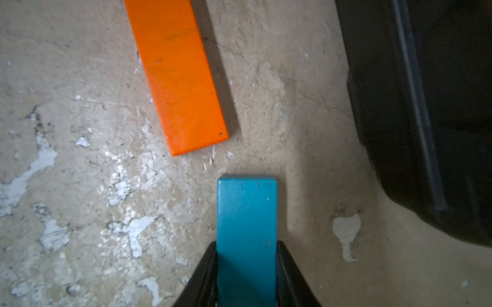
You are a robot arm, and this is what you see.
[request] How far off is the blue bar @ x=246, y=212 from the fingertips in each gripper direction (centimeters)? Answer in a sentence.
[reply] You'd move 0.0 cm right, 2.7 cm up and 0.0 cm forward.
